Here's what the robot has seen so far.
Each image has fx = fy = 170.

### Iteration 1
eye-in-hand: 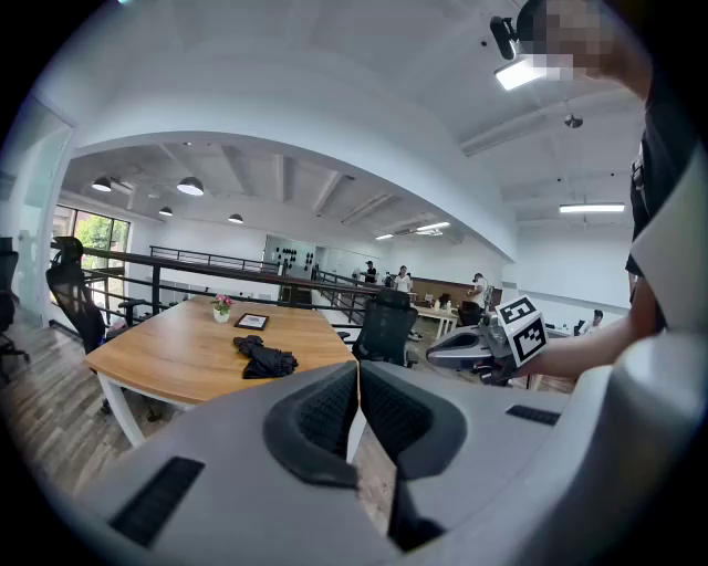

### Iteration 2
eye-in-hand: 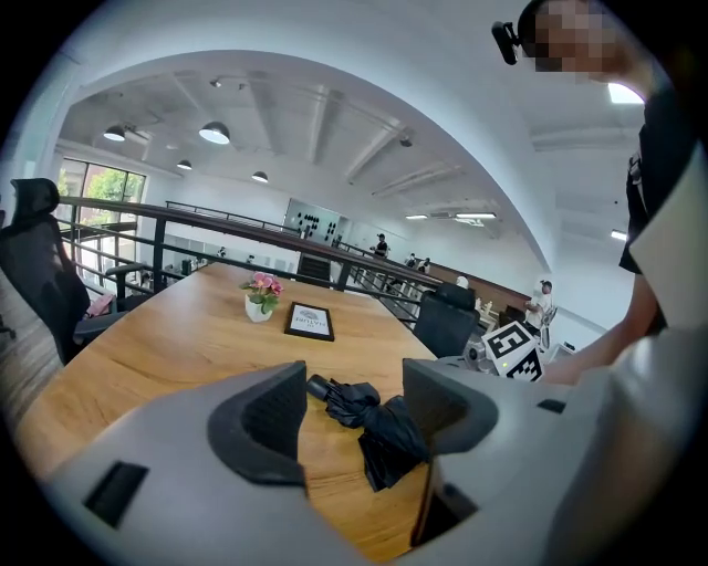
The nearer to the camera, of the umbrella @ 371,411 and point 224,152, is the umbrella @ 371,411.
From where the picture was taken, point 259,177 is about 442 cm away.
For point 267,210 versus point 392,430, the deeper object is point 267,210.
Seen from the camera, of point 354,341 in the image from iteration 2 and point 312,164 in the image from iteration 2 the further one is point 312,164 in the image from iteration 2.
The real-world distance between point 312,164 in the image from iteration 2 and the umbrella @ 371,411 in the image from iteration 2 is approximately 625 cm.
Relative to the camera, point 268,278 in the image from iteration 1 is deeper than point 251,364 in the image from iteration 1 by 83 cm.
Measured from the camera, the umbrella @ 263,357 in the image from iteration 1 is 48 cm away.
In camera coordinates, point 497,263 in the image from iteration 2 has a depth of 375 cm.
